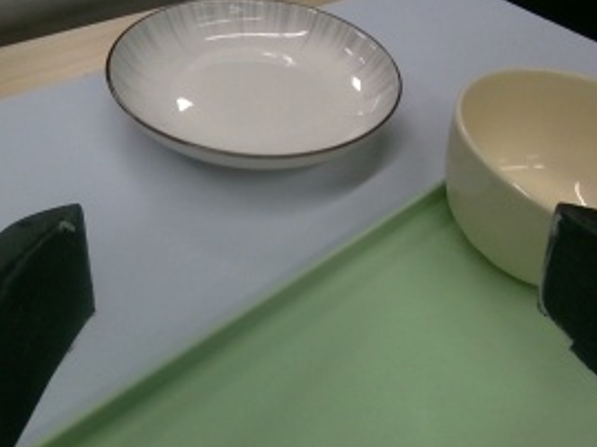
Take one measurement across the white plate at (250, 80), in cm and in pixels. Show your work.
True size ≈ 17.5 cm
Opposite edges: (109, 82), (399, 82)
Size in pixels = 399 − 109 = 290 px
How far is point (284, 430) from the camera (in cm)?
17.6
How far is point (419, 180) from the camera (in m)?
0.281
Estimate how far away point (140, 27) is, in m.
0.321
